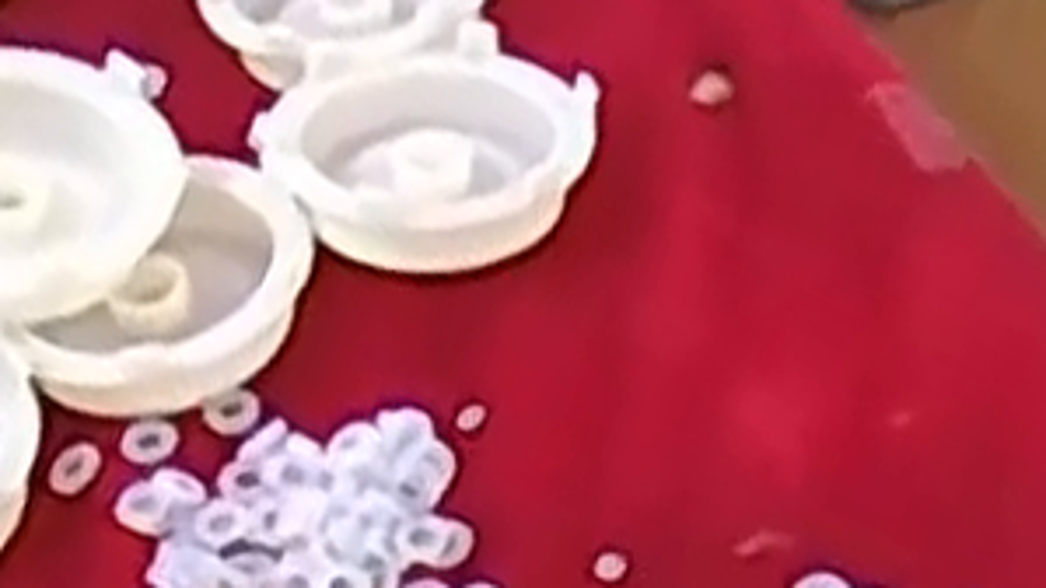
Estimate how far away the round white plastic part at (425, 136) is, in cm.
43.3
